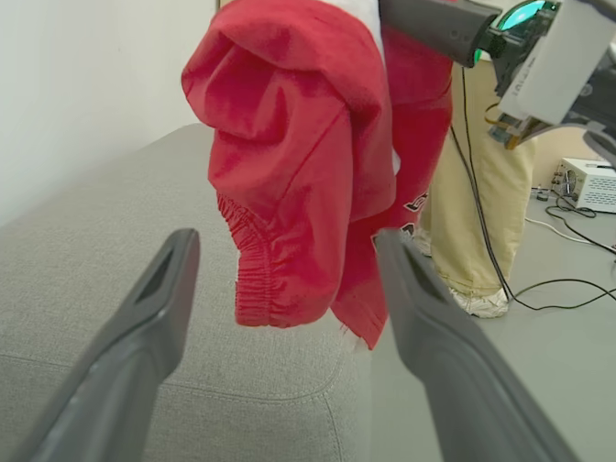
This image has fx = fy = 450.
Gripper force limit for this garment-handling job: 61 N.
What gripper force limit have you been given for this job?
61 N
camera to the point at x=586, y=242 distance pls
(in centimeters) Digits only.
166.6
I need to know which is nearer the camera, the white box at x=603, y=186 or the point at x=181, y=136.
point at x=181, y=136
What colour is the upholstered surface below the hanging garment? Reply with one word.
Grey
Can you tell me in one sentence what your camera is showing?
A piece of clothing hangs over a fabric-covered seat near another robotic arm, with a person's legs, cables and a boxy device in the background.
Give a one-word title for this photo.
Laundry
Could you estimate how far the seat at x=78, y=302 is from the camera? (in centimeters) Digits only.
47.9
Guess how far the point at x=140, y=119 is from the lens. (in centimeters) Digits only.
130.5
